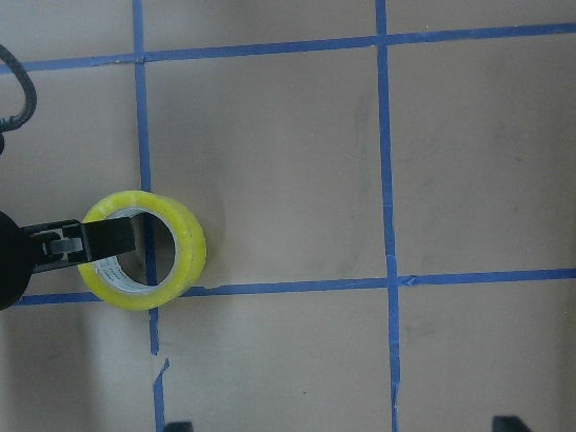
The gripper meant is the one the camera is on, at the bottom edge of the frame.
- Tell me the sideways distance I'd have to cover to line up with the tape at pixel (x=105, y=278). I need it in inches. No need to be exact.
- 8 inches left, approximately.
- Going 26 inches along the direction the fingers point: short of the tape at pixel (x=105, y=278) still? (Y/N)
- N
